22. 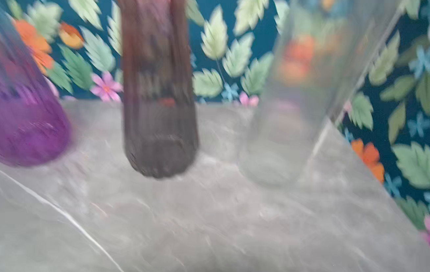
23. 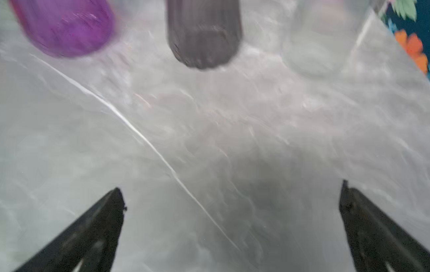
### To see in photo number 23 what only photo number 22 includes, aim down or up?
up

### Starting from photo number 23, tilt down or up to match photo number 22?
up

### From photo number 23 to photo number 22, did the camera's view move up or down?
up

